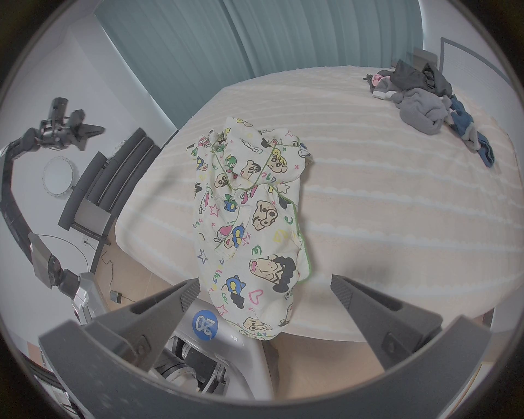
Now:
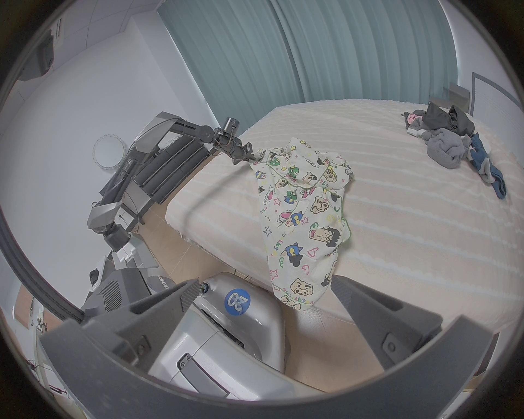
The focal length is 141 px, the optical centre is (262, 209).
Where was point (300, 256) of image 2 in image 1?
[241, 298]
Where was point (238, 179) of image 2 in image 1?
[174, 184]
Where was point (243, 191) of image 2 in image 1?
[178, 200]
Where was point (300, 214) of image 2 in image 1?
[241, 227]
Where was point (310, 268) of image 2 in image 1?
[257, 314]
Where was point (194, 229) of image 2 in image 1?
[136, 253]
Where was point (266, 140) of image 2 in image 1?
[208, 126]
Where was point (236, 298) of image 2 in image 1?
[203, 322]
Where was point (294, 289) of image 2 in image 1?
[249, 327]
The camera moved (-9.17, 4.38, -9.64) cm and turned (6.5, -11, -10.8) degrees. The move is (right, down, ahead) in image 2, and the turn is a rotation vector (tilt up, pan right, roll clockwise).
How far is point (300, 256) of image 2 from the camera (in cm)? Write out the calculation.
Match in image 1: (241, 298)
Lens distortion: too large to triangulate
Estimated depth ≈ 25.8 cm
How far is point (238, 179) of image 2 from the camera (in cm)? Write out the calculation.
Match in image 1: (174, 184)
Lens distortion: too large to triangulate
Estimated depth ≈ 57.2 cm
